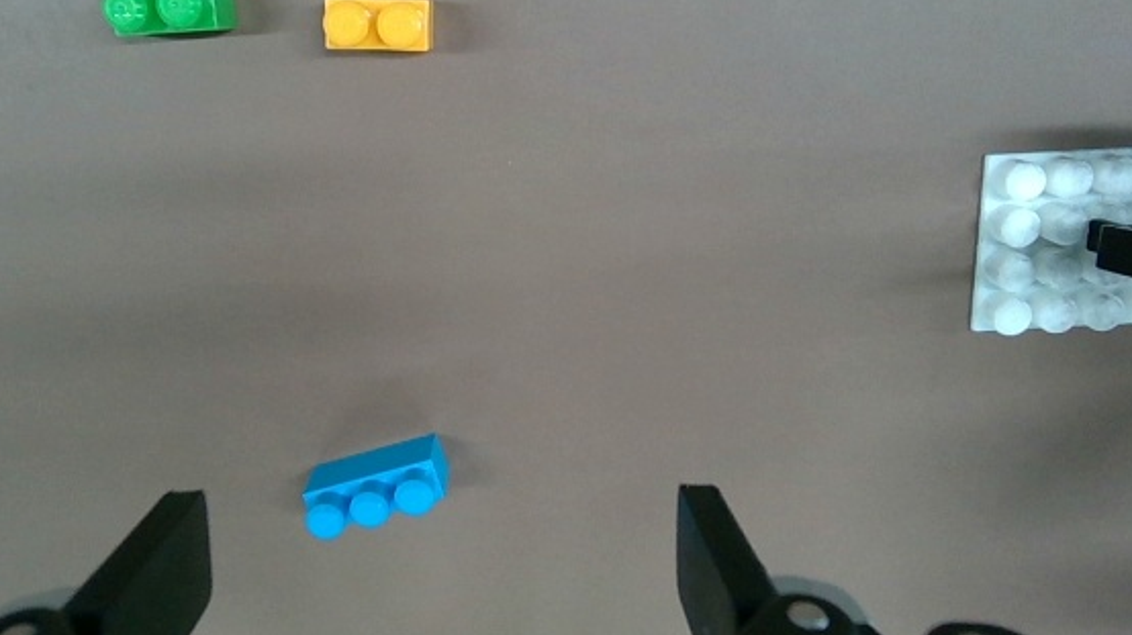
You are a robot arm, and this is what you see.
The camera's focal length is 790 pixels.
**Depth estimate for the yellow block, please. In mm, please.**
467 mm.

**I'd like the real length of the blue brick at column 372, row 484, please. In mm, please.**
101 mm.

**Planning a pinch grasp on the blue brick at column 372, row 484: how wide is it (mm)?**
52 mm.

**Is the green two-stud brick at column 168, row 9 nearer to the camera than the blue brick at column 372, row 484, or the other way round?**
The green two-stud brick.

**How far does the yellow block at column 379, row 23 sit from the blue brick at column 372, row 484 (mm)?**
312 mm.

